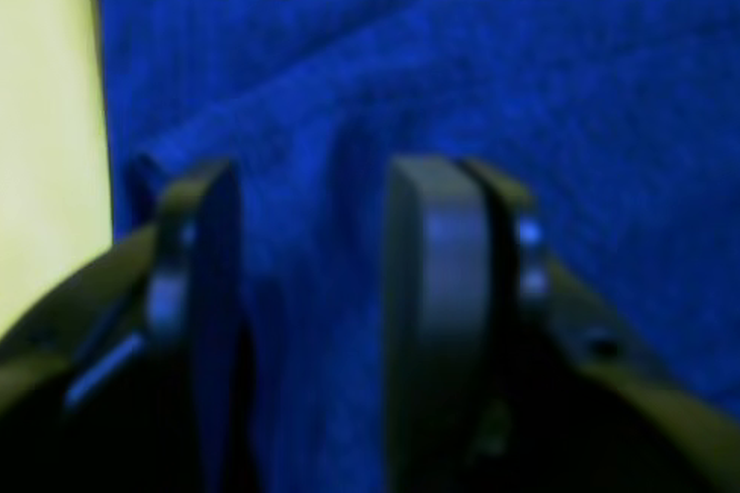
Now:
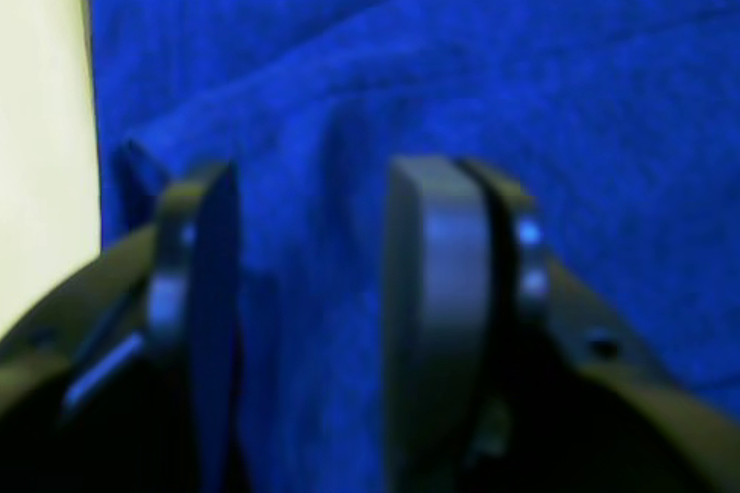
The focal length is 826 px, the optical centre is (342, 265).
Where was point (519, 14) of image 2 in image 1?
[524, 27]
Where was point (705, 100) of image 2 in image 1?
[708, 112]
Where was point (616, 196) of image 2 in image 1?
[620, 207]
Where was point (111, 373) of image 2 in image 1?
on the gripper
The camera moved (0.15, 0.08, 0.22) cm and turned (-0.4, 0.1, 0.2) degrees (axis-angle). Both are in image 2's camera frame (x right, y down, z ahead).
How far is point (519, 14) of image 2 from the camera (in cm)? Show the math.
Same point in image 1: (524, 27)
Lens distortion: small
Without the rotation = (524, 27) rotated by (0.4, -0.1, -0.2) degrees = (522, 20)
Shift in y = 20 - 14 = 6 px, too small to triangulate
Estimated depth ≈ 20.9 cm
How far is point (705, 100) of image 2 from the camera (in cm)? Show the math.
Same point in image 1: (708, 112)
Lens distortion: small
Without the rotation = (708, 112) rotated by (0.4, -0.1, -0.2) degrees = (706, 105)
Shift in y = 105 - 100 = 5 px, too small to triangulate
Estimated depth ≈ 22.3 cm
